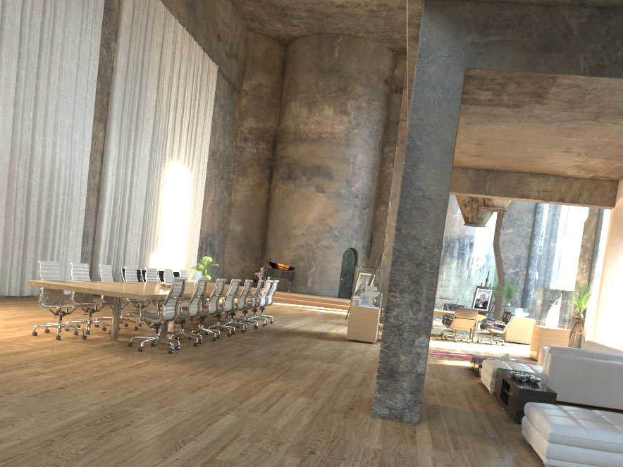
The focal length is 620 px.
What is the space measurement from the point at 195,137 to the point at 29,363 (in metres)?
17.2

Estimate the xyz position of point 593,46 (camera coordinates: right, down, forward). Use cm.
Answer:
(245, -161, 566)

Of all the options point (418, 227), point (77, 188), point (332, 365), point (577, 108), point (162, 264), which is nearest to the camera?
point (418, 227)

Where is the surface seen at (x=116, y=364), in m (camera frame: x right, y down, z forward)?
(-2.20, 1.47, 6.85)

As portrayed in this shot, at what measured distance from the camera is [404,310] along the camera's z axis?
18.7ft

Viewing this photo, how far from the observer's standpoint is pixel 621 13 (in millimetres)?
5644

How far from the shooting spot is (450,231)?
26448 millimetres

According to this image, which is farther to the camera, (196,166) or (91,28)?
(196,166)

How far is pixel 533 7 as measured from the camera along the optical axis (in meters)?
5.77

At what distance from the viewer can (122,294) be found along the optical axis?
7750mm

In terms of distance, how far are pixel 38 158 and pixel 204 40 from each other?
11.3 meters

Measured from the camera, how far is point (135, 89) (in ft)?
58.9

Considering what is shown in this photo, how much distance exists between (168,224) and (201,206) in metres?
3.15

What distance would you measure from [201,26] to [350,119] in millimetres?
7645

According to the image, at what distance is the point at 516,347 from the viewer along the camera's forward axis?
51.6ft

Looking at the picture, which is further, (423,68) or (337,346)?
(337,346)

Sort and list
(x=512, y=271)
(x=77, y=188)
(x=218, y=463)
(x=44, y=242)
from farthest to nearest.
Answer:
(x=512, y=271) > (x=77, y=188) > (x=44, y=242) > (x=218, y=463)

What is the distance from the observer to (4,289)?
41.5 feet

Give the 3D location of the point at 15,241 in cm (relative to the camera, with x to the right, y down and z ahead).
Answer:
(-618, 18, 1299)

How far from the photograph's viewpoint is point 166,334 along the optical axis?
10.1m

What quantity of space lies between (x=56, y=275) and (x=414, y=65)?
555cm

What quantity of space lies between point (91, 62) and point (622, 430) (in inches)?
572

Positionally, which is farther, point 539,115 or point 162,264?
point 162,264
